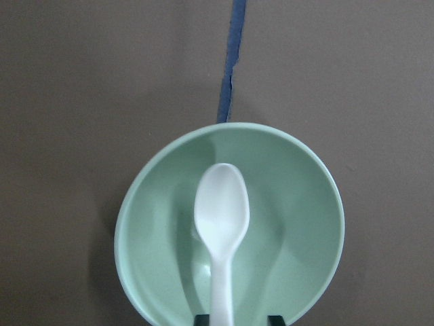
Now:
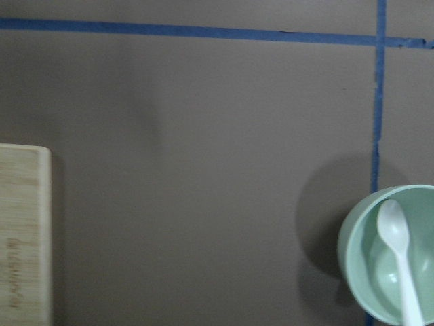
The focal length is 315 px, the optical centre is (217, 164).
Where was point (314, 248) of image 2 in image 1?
hidden
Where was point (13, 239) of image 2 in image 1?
out of view
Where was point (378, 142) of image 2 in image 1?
[232, 67]
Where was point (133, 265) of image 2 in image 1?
out of view
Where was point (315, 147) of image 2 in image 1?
[131, 59]
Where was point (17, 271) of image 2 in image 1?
out of view
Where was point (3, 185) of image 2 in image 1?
out of view
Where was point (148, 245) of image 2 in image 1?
out of view
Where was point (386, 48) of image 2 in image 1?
out of view
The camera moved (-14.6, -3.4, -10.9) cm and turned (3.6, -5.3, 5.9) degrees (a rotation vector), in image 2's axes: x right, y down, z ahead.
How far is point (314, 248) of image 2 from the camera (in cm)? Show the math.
Match in image 1: hidden, so can't triangulate
Estimated depth ≈ 33.8 cm
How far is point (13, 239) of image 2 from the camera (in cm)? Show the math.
Match in image 1: out of view, so can't triangulate
Estimated depth ≈ 29.4 cm
